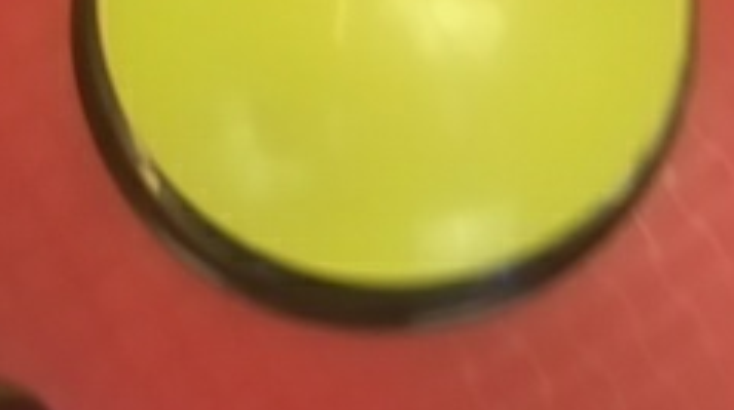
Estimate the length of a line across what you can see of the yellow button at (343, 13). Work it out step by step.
Physical size ≈ 7.2 cm
Edge pixels: (81, 13), (692, 13)
Apparent size = 692 - 81 = 611 px
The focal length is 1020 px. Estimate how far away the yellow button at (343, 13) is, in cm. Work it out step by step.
Distance from the camera = focal length * physical size / apparent size = 1020 * 7.2 / 611 = 12.0 cm
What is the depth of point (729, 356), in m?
0.153
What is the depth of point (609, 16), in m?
0.119
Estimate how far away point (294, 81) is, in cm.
11.4
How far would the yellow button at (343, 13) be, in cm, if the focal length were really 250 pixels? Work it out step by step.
Distance from the camera = focal length * physical size / apparent size = 250 * 7.2 / 611 = 2.9 cm
